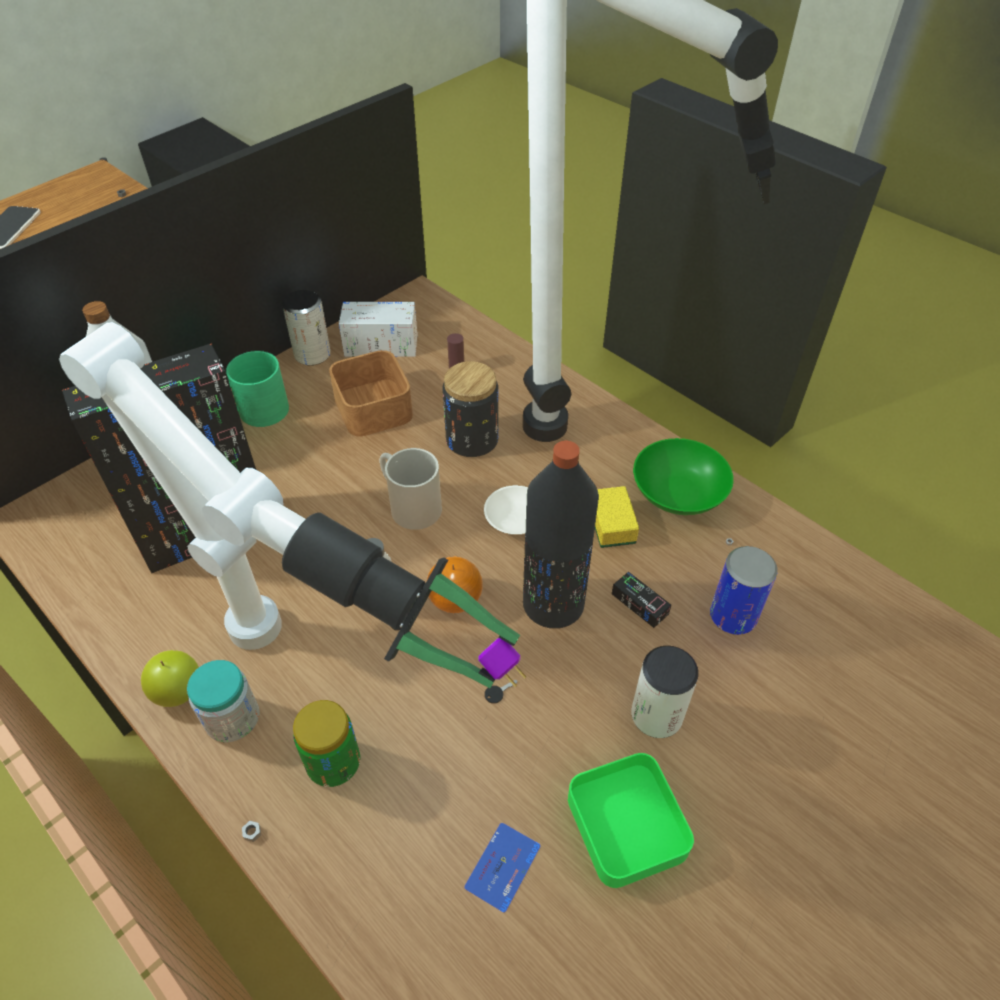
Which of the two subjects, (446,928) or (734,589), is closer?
(446,928)

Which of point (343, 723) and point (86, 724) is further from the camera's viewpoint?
point (86, 724)

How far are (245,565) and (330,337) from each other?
2.163ft

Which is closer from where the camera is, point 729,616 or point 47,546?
point 729,616

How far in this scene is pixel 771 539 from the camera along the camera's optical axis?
1302mm

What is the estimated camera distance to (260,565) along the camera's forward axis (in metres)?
1.269

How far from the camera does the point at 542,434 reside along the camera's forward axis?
4.650 feet

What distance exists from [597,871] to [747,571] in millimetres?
412

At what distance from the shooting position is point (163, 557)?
49.15 inches

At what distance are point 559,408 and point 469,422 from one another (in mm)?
152

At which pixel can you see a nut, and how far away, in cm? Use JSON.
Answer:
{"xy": [255, 834], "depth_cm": 100.4}

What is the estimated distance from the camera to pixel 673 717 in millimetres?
1048

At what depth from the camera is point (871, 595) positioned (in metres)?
1.235

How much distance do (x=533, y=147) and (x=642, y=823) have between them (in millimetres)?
827

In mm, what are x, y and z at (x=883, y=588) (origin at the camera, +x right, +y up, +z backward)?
(552, -127, -1243)

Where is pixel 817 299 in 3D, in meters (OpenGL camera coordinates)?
(0.756, 0.478, -2.056)

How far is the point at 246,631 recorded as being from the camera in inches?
45.46

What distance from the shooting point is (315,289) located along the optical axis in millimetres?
1560

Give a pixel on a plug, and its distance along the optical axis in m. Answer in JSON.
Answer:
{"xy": [500, 660], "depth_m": 0.834}
